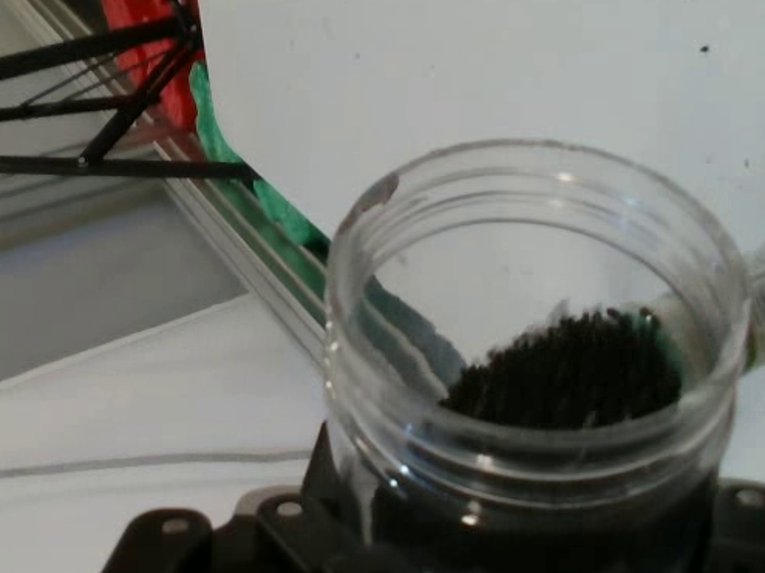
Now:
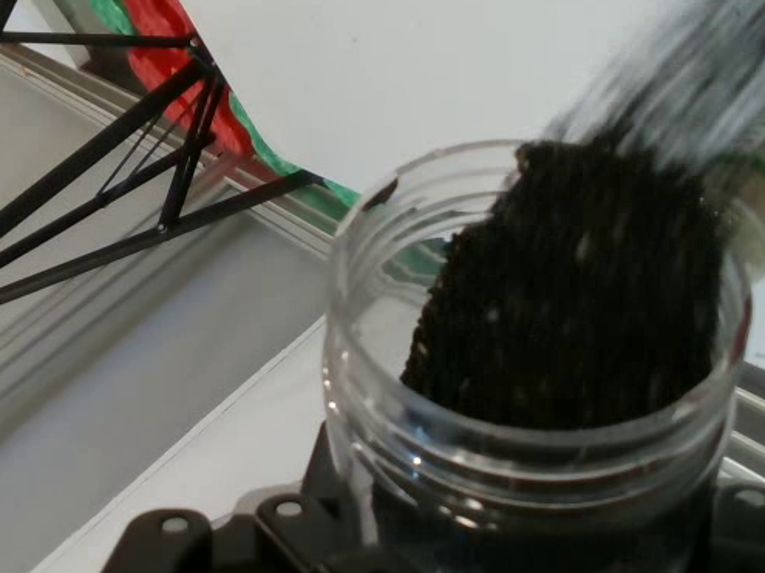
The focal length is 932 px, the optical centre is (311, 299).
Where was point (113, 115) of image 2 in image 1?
[60, 37]
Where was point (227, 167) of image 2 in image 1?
[161, 134]
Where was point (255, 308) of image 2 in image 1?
[138, 277]
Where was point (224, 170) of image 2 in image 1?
[157, 135]
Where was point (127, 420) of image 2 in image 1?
out of view
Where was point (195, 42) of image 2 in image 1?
[183, 0]
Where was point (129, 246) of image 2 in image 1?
[44, 165]
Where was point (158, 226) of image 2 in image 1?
[79, 158]
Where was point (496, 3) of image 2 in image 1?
[515, 75]
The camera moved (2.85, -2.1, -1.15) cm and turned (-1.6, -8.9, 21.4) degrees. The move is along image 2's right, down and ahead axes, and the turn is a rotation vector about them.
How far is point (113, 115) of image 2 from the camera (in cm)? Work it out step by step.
Match in image 1: (60, 37)
Lens distortion: small
Corrected for the turn = (60, 37) rotated by (1.6, 8.9, -21.4) degrees = (126, 100)
Shift in y = 100 - 115 = -15 px
Pixels from centre = 100 - 299 = -199 px
Depth = (focal length · move down - pixels from centre · move ahead) / shift = (932 · (-2.1) - (-199) · (-1.15)) / (-15) = (-1957.2 - 228.85) / (-15) = -2186.05 / (-15) = 145.7 cm
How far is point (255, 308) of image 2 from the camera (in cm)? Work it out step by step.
Match in image 1: (138, 277)
Lens distortion: small
Corrected for the turn = (138, 277) rotated by (1.6, 8.9, -21.4) degrees = (280, 289)
Shift in x = 280 - 255 = 25 px
Pixels from centre = 280 - 311 = -31 px
Depth = (focal length · move right - pixels from centre · move ahead) / shift = (932 · 2.85 - (-31) · (-1.15)) / 25 = (2656.2 - 35.65) / 25 = 2620.55 / 25 = 104.8 cm
